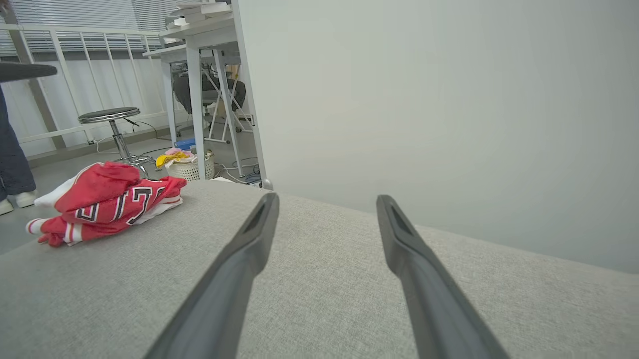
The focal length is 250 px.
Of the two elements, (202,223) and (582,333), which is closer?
(582,333)

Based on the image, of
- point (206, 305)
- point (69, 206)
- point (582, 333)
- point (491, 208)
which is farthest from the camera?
point (491, 208)

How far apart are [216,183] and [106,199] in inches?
8.95

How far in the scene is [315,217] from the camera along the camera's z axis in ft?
1.190

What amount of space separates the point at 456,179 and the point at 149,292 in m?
0.527

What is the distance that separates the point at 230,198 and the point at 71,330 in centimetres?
25.9

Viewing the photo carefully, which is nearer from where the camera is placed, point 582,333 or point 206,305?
point 206,305

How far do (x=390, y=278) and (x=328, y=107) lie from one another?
445 mm

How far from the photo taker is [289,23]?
1.831 ft

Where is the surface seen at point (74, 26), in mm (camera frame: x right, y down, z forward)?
(-2225, -1396, 2082)

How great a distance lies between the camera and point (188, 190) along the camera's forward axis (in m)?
0.497

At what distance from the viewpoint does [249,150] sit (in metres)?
2.091

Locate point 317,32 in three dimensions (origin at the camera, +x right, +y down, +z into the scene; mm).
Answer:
(-2, -321, 529)

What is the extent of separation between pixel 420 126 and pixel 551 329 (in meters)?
0.383

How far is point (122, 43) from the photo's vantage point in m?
2.407

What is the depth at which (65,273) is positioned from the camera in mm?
278

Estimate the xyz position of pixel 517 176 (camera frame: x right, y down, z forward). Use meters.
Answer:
(0.360, -0.004, 0.432)

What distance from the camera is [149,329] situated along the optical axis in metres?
0.203

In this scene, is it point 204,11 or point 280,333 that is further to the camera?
point 204,11

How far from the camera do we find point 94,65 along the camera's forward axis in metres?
2.261

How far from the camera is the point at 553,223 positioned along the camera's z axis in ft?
1.399

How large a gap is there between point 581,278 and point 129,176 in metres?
0.550

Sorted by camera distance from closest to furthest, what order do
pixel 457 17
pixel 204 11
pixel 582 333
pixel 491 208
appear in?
pixel 582 333, pixel 457 17, pixel 491 208, pixel 204 11
